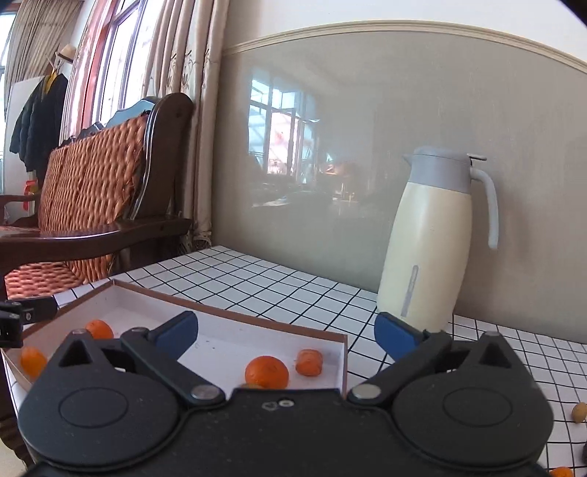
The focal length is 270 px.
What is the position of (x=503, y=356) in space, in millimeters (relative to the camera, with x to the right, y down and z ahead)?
(71, 35, 64)

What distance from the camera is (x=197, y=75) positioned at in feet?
1.981

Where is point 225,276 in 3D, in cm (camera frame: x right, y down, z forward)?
(-12.0, 5.1, 51.9)

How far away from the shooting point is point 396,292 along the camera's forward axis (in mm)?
376

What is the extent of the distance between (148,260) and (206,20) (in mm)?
695

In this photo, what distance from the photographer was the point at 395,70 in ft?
1.382

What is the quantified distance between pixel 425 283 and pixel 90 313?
45.9 centimetres

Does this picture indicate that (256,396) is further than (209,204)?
No

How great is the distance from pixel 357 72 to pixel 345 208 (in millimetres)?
291

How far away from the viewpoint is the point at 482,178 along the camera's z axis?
11.76 inches

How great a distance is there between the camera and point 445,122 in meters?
0.400

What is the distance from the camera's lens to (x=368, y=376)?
0.281 metres

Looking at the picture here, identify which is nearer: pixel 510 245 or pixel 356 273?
pixel 510 245

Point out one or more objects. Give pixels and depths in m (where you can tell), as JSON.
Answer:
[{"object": "lumpy orange chunk", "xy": [309, 362], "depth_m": 0.269}, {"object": "checked table", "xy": [515, 343]}]

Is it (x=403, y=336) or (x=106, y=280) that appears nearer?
(x=403, y=336)

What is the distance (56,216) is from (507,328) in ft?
5.343

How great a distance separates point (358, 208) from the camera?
1.730 feet

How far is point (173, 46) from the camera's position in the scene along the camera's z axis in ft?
2.004
